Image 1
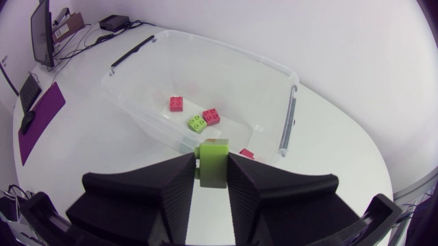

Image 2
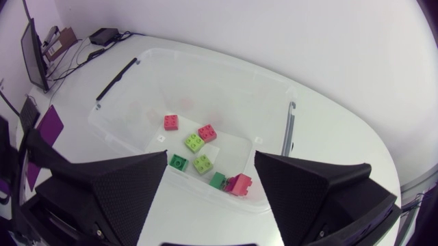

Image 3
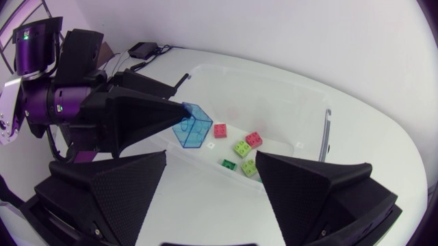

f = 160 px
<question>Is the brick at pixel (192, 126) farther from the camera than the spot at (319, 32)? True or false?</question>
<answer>False</answer>
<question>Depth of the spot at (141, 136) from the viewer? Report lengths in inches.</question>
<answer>5.0 inches</answer>
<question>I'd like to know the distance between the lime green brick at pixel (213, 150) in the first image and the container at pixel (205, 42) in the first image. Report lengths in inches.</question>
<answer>9.2 inches</answer>
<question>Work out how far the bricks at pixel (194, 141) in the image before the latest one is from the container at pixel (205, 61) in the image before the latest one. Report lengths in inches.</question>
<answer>6.7 inches</answer>
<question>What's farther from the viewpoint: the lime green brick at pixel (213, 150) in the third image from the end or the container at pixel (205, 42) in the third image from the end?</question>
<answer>The container</answer>
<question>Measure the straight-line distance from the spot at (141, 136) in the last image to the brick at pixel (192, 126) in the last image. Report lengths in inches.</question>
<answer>1.9 inches</answer>
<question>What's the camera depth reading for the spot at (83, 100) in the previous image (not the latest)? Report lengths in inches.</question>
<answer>17.2 inches</answer>
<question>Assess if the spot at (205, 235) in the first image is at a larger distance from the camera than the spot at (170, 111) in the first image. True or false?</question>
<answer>False</answer>
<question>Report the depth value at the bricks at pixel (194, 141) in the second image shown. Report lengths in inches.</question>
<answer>13.1 inches</answer>
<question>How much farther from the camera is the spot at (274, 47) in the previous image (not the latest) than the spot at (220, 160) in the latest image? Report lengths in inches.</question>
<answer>2.4 inches</answer>
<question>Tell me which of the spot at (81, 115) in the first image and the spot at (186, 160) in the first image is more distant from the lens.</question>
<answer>The spot at (81, 115) in the first image</answer>
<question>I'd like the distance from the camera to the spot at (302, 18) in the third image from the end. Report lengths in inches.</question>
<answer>13.4 inches</answer>
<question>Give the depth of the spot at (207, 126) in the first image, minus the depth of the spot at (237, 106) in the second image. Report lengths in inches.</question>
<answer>2.8 inches</answer>
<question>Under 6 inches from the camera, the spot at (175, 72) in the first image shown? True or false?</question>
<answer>False</answer>
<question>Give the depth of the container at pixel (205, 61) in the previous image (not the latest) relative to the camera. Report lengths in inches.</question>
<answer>9.7 inches</answer>
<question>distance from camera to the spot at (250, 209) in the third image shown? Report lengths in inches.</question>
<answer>11.3 inches</answer>
